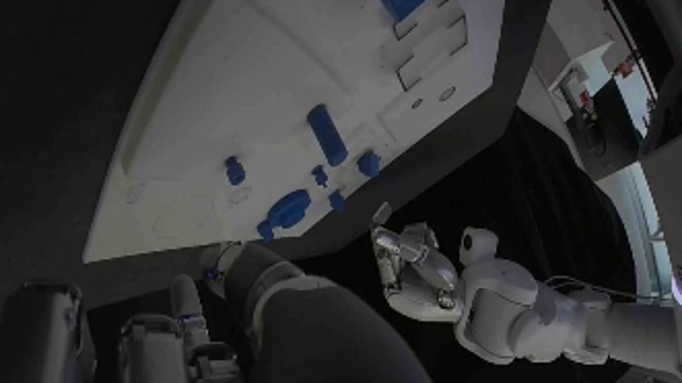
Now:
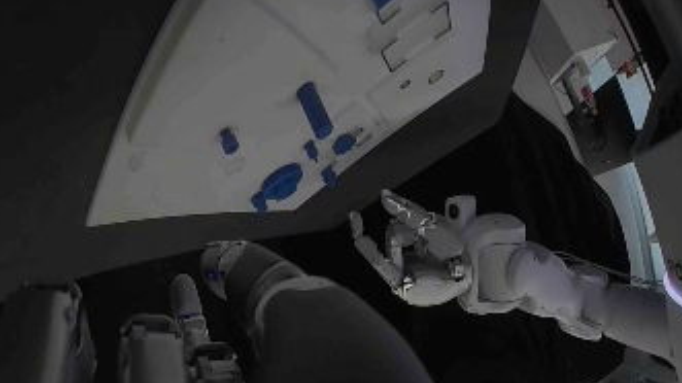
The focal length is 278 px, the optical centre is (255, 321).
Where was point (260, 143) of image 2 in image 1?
[267, 170]
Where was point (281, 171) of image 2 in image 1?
[288, 198]
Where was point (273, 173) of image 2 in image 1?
[279, 201]
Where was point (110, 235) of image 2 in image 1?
[108, 270]
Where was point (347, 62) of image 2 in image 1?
[359, 82]
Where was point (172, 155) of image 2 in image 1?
[173, 186]
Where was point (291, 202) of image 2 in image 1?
[298, 229]
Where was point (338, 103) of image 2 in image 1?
[349, 126]
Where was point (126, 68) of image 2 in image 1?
[120, 93]
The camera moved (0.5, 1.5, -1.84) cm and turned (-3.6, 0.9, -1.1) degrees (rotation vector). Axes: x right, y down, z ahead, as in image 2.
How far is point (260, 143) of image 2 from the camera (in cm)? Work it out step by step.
Match in image 1: (267, 170)
Lens distortion: too large to triangulate
Estimated depth ≈ 26.4 cm
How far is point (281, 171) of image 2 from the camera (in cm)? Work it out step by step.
Match in image 1: (288, 198)
Lens distortion: too large to triangulate
Estimated depth ≈ 34.9 cm
